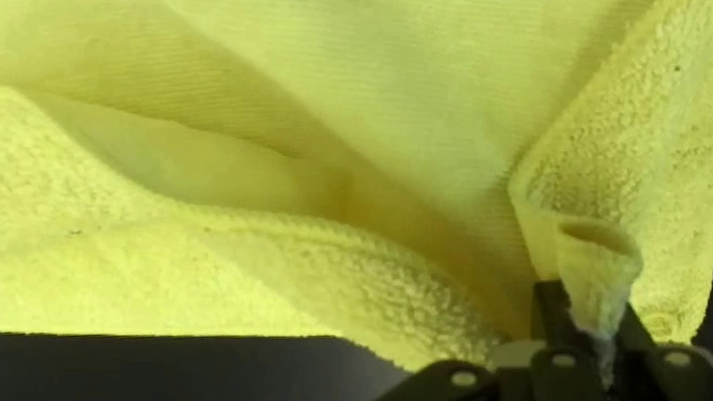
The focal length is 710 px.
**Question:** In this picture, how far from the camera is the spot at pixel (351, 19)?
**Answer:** It's 20.0 centimetres away.

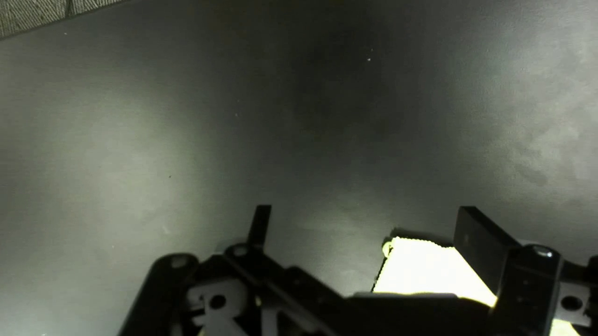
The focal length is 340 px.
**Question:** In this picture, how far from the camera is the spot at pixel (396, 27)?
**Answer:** It's 20.2 centimetres away.

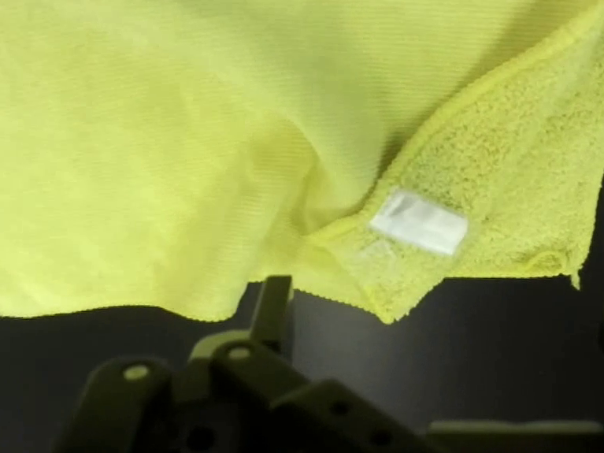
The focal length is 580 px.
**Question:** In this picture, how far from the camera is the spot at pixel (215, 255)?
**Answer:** It's 23.3 centimetres away.

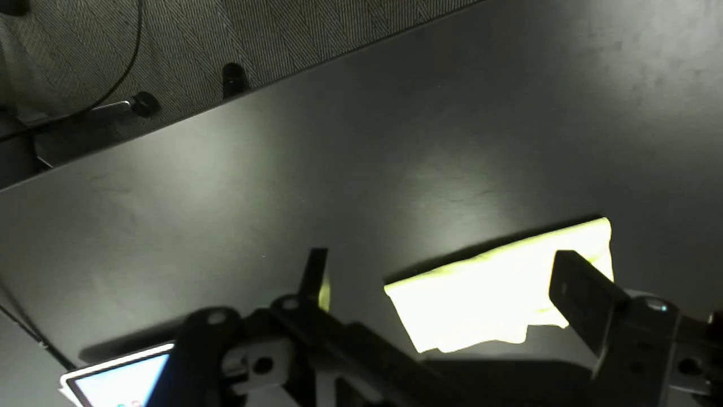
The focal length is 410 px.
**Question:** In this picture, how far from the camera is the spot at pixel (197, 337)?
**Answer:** It's 10.0 centimetres away.

